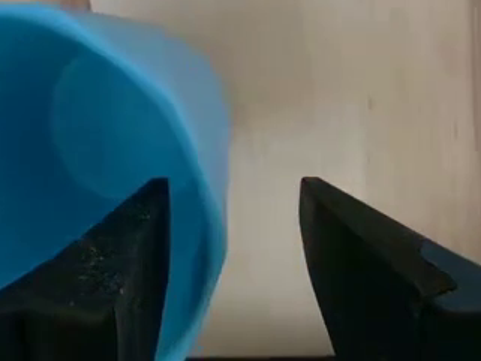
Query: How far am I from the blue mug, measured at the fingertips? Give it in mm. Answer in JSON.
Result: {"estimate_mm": 96}
